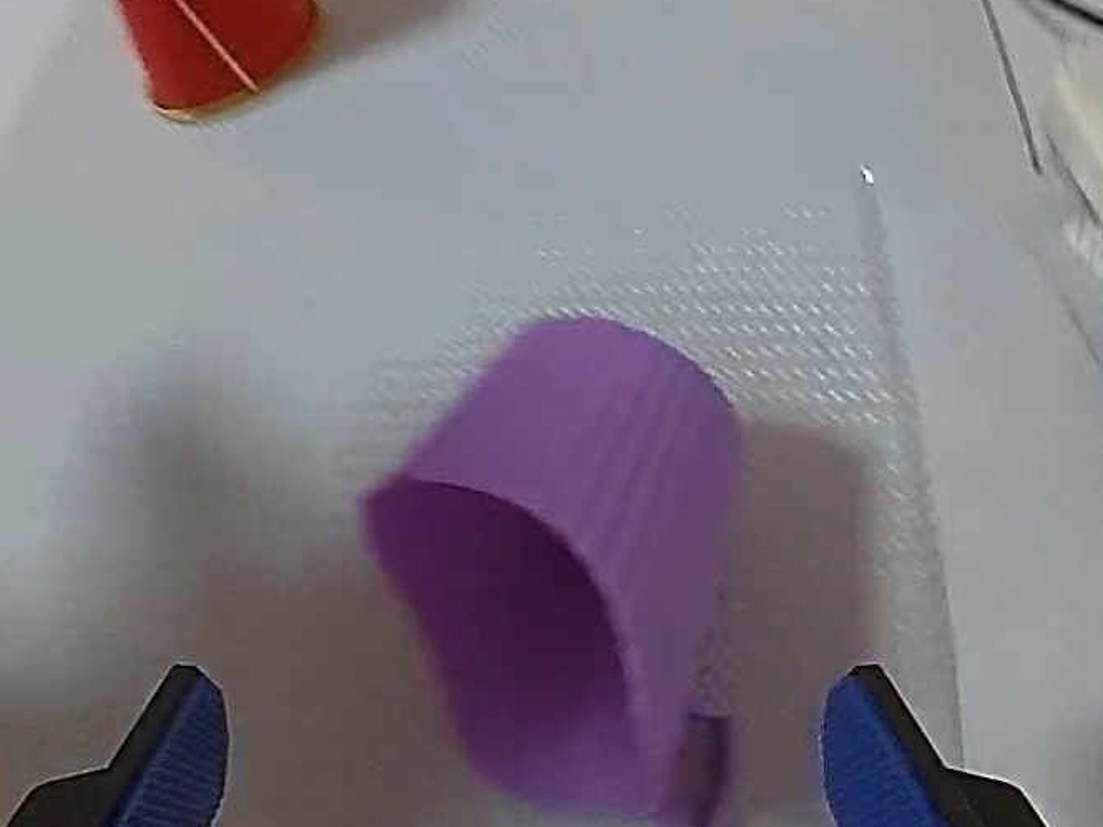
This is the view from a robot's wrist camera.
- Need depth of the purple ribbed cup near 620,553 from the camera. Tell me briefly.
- Approximately 0.155 meters.
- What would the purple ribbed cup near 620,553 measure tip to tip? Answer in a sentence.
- I'd put the purple ribbed cup near 620,553 at 0.092 meters.
